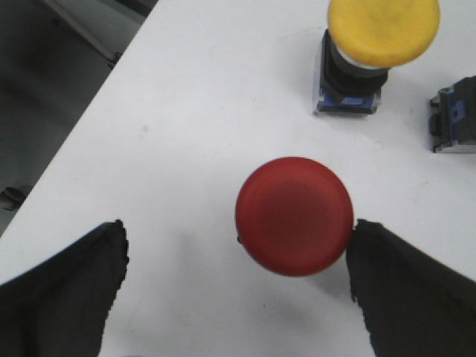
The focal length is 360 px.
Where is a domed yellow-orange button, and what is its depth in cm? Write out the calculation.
Position in the image: (384, 33)
Edge pixels: (330, 33), (436, 33)
Span in the image = 436 - 330 = 106 px
Actual span ≈ 3.5 cm
Depth = focal length × actual span / span in the image = 360 × 3.5 / 106 = 11.9 cm
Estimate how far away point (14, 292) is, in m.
0.070
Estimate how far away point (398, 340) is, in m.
0.086
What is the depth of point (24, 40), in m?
1.044
